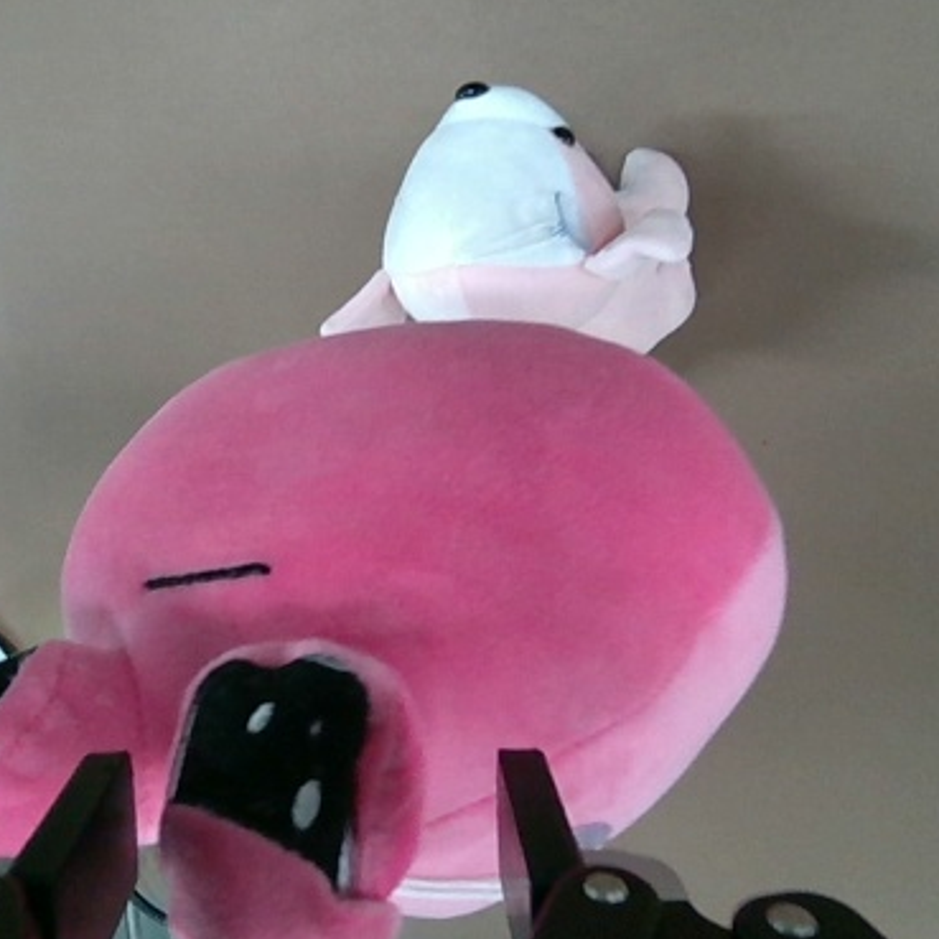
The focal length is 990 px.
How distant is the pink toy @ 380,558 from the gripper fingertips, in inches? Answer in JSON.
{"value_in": 1.9}

